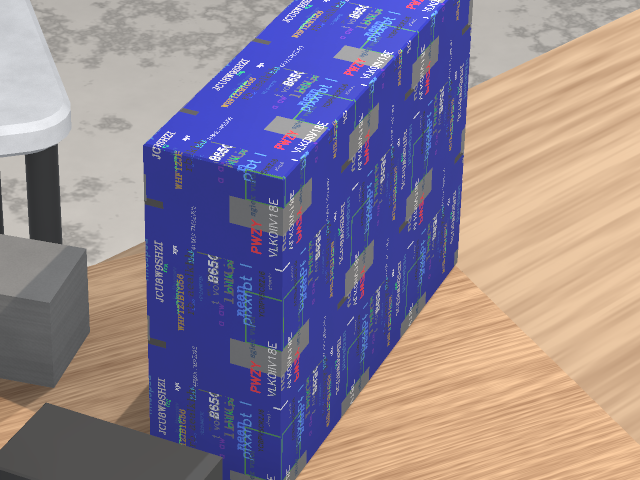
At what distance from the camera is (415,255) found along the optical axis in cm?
108.1

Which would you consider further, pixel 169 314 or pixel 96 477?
pixel 169 314

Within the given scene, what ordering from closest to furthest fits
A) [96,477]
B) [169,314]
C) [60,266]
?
[96,477] → [169,314] → [60,266]

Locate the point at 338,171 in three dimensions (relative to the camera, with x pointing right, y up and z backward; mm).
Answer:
(8, 28, -958)

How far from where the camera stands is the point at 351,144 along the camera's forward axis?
96.4cm

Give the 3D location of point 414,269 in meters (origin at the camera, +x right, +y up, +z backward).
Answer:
(0.044, -0.014, -1.084)

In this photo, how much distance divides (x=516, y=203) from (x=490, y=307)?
101 mm

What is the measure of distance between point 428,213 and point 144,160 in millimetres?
198

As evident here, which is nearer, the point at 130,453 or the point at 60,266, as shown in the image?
the point at 130,453

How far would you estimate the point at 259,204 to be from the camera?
2.997 feet

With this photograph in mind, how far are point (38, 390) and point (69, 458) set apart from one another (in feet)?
0.50

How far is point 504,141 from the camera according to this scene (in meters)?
1.25

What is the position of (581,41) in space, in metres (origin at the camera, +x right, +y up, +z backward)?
(0.151, 0.115, -1.353)

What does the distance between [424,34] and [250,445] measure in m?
0.19

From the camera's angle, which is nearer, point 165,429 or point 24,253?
point 165,429

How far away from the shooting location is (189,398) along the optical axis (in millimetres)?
980

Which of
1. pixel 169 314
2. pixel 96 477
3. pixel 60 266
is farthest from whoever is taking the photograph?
pixel 60 266

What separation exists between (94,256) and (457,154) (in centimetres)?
153.6

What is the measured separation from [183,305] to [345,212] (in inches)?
3.14

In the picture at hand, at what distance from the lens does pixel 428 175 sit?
3.511 ft

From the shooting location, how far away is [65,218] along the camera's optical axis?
105.20 inches

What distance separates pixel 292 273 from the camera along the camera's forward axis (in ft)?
3.07

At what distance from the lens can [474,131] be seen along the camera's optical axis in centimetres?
126.2
